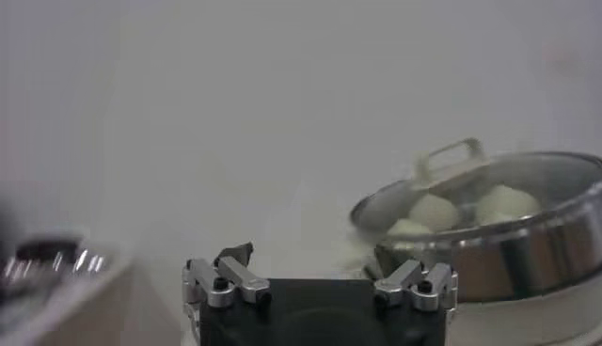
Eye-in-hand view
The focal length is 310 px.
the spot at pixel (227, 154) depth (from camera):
62.7 centimetres.
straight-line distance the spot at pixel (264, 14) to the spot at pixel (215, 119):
22.0 centimetres.
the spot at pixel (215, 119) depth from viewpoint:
61.6 centimetres.
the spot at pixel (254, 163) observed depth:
63.0 centimetres.
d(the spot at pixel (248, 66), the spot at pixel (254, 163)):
18.8 centimetres.
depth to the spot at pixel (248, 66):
59.9 centimetres.
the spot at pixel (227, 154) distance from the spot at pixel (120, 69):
26.2 centimetres.
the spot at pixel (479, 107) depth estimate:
61.2 centimetres.
